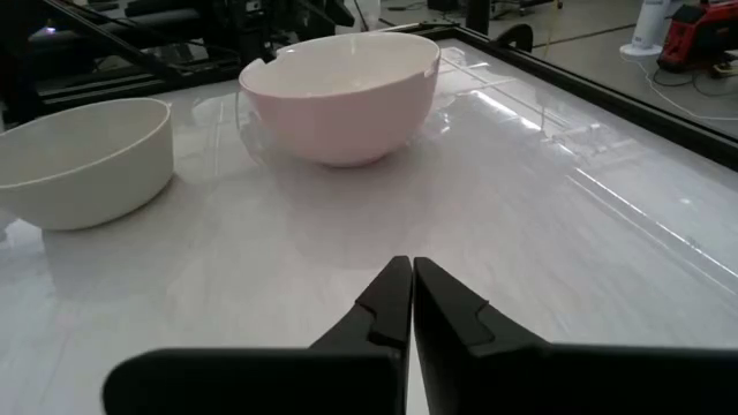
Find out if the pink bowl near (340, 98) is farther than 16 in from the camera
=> no
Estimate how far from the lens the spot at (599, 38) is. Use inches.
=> 121.7
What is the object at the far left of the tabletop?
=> An off-white bowl.
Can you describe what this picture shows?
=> A black gripper points over a shiny white tabletop holding a pink bowl and an off-white bowl, with some equipment and cables in the background.
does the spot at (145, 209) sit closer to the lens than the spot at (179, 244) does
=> no
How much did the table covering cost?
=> I can't tell its price from the photo.
